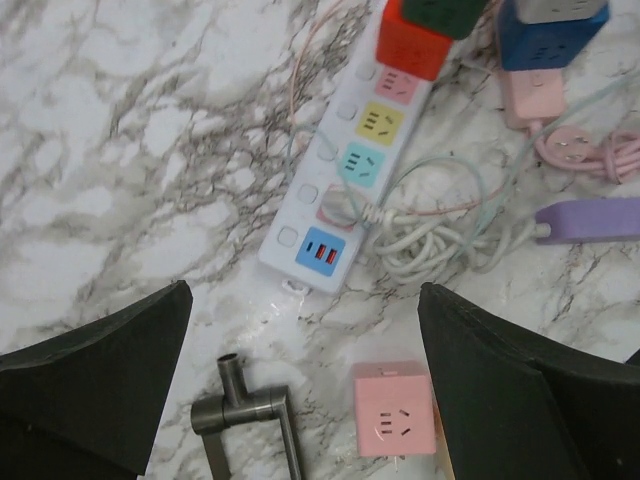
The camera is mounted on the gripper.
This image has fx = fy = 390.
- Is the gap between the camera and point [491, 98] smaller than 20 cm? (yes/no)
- no
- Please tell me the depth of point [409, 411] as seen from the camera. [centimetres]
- It's about 29.5 cm away.
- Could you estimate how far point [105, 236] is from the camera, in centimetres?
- Estimated at 38.8 cm.
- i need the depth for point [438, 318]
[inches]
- Approximately 4.9 in.
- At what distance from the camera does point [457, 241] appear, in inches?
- I'd say 12.3 in.
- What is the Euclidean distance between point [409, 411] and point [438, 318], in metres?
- Roughly 0.201 m.
